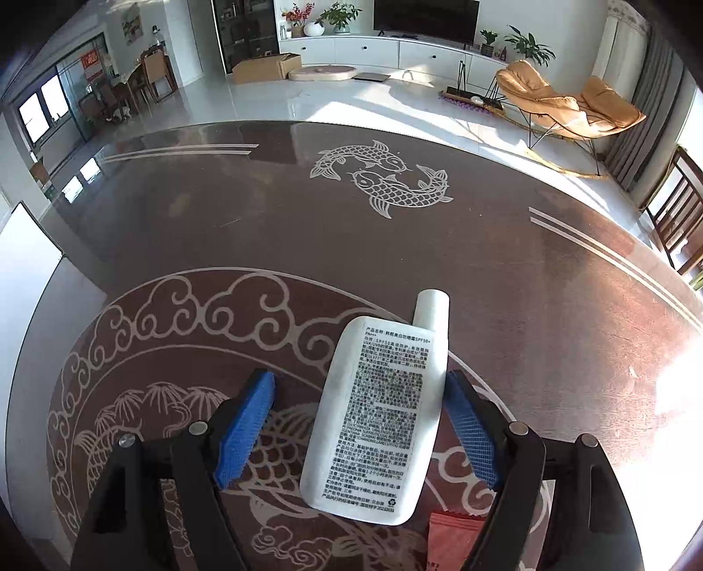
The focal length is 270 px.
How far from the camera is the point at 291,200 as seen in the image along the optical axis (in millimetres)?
187

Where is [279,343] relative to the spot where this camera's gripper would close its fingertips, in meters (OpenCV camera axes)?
(-0.041, -0.015, 0.007)

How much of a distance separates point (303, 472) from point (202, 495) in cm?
6.0

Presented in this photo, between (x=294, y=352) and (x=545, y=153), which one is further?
(x=545, y=153)

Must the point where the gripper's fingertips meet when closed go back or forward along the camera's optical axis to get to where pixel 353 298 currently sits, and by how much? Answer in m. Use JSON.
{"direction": "forward", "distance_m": 0.020}

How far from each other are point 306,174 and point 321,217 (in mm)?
56

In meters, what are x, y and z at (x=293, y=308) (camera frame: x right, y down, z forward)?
(-0.034, 0.004, 0.146)

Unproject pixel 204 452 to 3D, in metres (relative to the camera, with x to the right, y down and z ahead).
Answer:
(-0.043, 0.043, 0.060)

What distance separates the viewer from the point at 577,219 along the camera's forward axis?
0.188 metres

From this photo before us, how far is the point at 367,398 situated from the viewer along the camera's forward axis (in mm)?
107

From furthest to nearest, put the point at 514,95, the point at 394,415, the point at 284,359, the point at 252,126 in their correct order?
the point at 514,95, the point at 252,126, the point at 284,359, the point at 394,415

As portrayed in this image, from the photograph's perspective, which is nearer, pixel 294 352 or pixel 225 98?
pixel 294 352

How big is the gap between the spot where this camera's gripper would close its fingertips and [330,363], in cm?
1.5

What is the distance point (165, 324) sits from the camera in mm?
141

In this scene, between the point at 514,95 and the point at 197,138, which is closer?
the point at 197,138

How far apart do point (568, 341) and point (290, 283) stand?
0.179m

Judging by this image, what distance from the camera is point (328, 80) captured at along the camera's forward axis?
5.510ft

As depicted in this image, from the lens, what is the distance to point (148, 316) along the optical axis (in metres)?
0.143

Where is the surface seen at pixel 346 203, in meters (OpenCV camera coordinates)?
(-0.007, -0.070, 0.185)

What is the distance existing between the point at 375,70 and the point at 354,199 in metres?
2.553

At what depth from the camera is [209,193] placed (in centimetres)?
19.8

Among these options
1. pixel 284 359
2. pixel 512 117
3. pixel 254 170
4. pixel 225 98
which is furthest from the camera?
pixel 225 98

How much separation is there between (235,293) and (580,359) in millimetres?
222

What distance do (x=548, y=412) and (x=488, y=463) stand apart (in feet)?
0.287

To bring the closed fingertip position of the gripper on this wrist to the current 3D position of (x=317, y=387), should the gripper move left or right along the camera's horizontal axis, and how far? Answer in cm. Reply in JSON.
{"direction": "left", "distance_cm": 2.0}

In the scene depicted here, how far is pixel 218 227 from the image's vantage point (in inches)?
6.98

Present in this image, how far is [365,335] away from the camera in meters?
0.121
